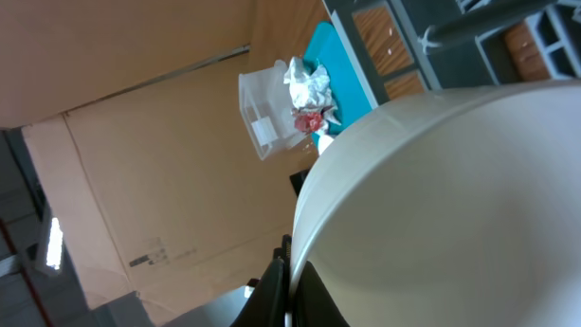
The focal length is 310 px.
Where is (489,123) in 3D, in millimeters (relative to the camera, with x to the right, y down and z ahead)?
(74, -15, 114)

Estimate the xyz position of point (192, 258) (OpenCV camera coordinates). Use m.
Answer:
(-0.329, 0.320, 1.033)

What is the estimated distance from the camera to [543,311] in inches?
4.96

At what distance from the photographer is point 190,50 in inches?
34.17

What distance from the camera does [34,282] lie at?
85.50 inches

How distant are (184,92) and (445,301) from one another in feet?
3.465

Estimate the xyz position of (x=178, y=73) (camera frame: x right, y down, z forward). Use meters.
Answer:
(-0.371, -0.299, 1.018)

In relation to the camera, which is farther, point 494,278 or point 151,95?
point 151,95

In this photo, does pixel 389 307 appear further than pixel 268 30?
No

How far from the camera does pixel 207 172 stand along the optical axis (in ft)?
3.475

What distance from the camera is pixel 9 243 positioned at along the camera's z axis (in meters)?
2.151

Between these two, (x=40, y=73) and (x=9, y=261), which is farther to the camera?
(x=9, y=261)

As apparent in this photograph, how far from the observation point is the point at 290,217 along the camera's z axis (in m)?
1.107

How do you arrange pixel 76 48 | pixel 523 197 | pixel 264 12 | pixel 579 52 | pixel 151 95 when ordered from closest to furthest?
1. pixel 523 197
2. pixel 579 52
3. pixel 76 48
4. pixel 264 12
5. pixel 151 95

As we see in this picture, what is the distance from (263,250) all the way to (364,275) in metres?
0.985

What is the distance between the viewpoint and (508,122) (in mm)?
112

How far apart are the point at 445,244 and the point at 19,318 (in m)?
3.014

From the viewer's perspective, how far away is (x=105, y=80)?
835 mm

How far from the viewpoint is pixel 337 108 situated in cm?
50.3

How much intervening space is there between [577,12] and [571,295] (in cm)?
13.6

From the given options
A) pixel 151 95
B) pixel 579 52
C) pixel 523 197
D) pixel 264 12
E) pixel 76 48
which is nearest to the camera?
pixel 523 197

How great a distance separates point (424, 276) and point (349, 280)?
0.119 ft

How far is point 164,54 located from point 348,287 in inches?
33.75
